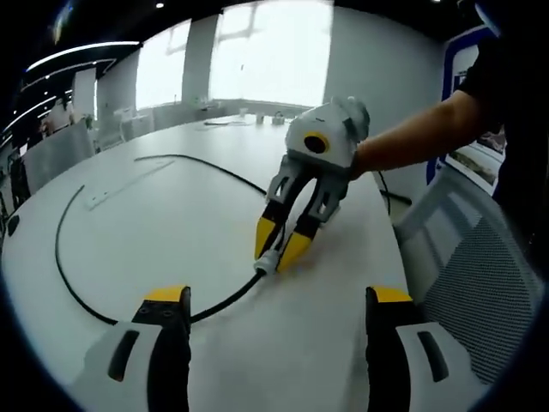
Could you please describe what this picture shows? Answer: In a bright room, a person's arm reaches over a white table with a hand-held gripper that has yellow-tipped fingers, next to a dark cable with a pale fitting, while parts of another gripper show at the bottom edge.
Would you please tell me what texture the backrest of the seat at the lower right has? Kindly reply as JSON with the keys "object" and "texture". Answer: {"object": "seat backrest", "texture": "mesh"}
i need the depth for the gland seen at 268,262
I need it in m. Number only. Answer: 0.179
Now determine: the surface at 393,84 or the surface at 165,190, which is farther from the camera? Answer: surface at 393,84
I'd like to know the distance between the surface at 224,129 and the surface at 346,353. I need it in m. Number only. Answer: 1.079
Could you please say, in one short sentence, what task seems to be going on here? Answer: Someone seems to be handling a cable and its pale fitting with a gripper.
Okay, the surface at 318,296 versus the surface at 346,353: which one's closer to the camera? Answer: surface at 346,353
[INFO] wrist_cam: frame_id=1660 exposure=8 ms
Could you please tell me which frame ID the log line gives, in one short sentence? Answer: The frame ID in the log line is 1660.
